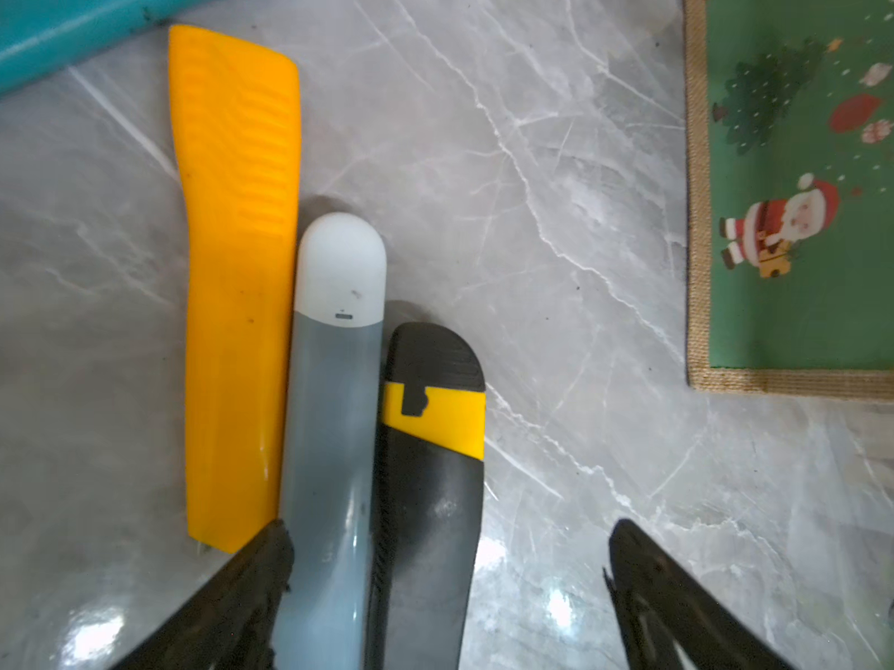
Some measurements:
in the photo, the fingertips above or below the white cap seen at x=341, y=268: below
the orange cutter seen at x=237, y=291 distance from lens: 10.7 cm
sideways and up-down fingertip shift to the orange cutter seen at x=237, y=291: left 6.0 cm, up 4.9 cm
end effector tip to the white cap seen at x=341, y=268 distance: 7.9 cm
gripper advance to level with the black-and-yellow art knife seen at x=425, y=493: 2.7 cm
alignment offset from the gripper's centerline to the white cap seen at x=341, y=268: left 3.3 cm, up 5.2 cm
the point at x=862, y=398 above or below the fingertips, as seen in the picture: above
